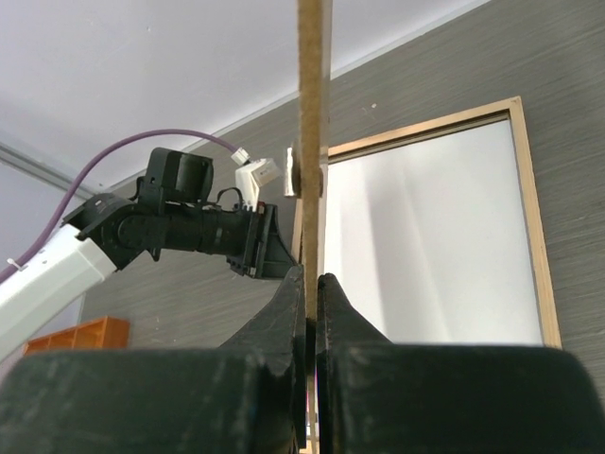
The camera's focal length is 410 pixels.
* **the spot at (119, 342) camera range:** 75.0 centimeters
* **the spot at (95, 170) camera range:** 100.8 centimeters
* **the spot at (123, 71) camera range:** 76.1 centimeters
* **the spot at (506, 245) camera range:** 46.8 centimeters
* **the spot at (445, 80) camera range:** 61.0 centimeters
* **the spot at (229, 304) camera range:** 66.3 centimeters
